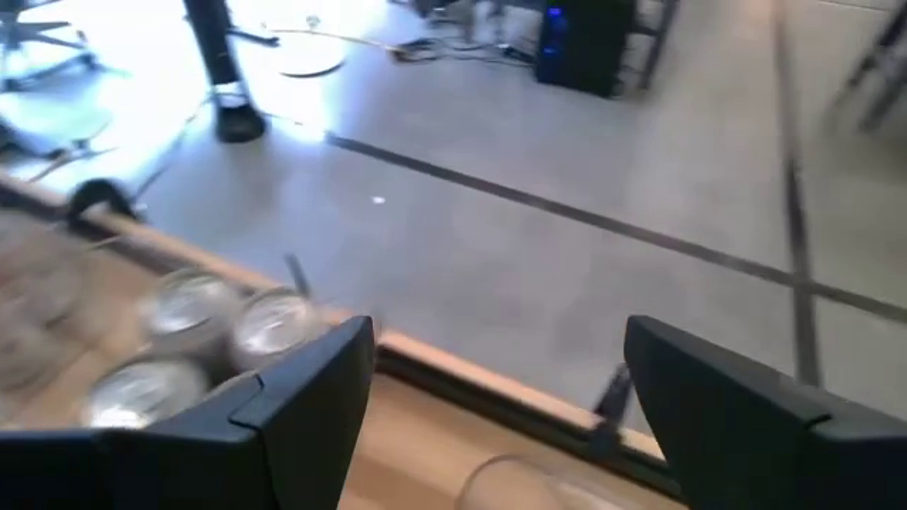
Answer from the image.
Query: is the silver cans at (199,340) more right than the gripper fingers
Return JSON.
Result: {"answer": false}
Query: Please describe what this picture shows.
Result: A dark gripper is held above a wooden surface with several cans and clear items on it, with a grey floor, cables and furniture legs visible beyond.
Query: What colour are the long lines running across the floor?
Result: Dark grey or black.
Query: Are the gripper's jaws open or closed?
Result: The gripper's jaws are open.
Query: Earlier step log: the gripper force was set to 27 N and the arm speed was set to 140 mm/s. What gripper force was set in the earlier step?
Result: The gripper force was set to 27 N.
Query: Project the fingertip-to-silver cans at (199,340) vector onto the approach axis: how long is it? Use centimetres. Return JSON.
Result: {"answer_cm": 16.5}
